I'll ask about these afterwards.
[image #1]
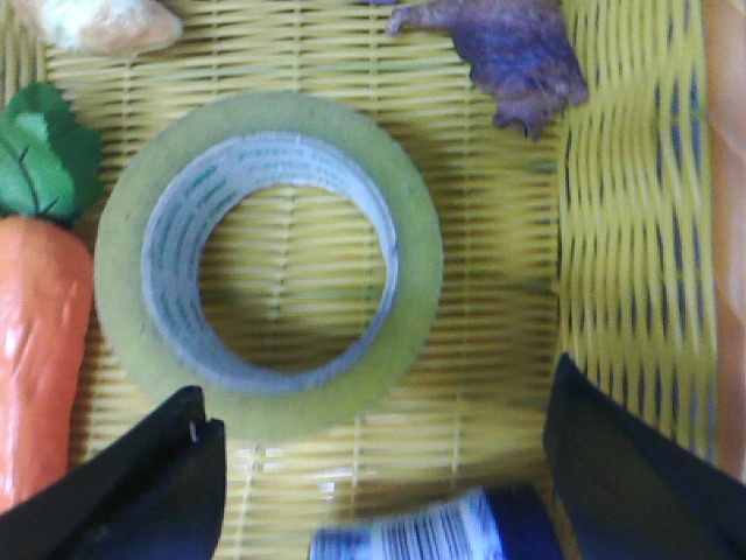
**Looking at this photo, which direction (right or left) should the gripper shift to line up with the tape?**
left

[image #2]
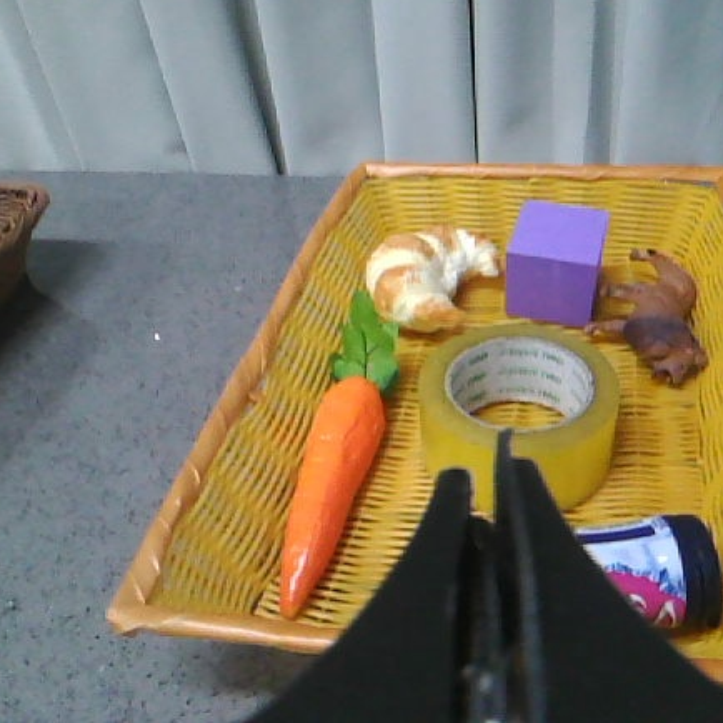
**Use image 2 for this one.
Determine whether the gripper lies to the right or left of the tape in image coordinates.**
left

